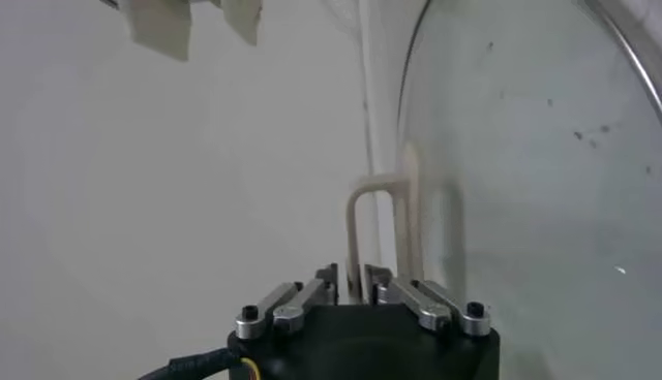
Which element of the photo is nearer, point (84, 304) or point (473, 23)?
point (473, 23)

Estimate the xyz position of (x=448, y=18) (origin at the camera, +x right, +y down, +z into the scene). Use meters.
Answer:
(0.063, -0.096, 0.186)

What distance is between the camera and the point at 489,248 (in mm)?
172

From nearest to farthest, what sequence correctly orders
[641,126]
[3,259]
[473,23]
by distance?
[641,126], [473,23], [3,259]

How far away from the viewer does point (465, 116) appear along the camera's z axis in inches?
7.10

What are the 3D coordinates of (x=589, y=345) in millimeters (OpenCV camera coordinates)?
(84, 50, 110)

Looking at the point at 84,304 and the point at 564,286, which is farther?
the point at 84,304

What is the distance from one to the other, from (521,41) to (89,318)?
732 mm

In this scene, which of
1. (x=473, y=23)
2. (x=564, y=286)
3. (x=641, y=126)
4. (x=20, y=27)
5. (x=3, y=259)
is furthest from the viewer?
(x=3, y=259)

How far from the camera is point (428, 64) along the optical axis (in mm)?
224

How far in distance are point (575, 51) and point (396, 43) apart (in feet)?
0.775

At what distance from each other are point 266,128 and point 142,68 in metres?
0.215

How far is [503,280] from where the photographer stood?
0.161 meters

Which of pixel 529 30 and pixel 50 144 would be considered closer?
pixel 529 30

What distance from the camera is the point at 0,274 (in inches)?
22.39

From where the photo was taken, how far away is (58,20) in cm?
51.9

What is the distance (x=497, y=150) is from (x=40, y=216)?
69.5 centimetres

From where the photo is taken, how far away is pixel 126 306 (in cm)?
58.7

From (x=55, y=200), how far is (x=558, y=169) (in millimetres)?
696

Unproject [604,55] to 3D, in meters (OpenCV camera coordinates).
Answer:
(0.074, -0.038, 0.092)

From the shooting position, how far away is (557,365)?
12.8 centimetres

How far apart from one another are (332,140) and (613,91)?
481 mm

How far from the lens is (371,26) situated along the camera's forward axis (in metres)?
0.429
